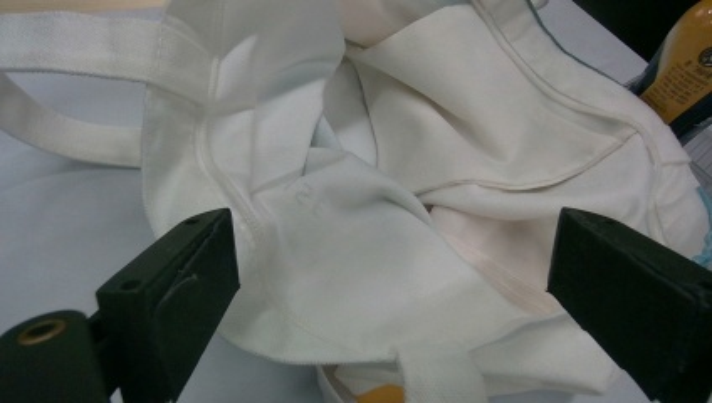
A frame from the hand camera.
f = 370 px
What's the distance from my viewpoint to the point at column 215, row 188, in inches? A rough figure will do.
Somewhere near 6 in.
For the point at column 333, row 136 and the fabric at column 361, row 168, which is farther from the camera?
Looks like the point at column 333, row 136.
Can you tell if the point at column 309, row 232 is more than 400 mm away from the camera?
no
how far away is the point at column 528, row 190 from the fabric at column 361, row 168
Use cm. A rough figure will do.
Close to 10 cm.
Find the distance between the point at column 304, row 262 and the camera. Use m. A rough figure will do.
The point at column 304, row 262 sits about 0.16 m away.
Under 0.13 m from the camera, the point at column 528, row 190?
no
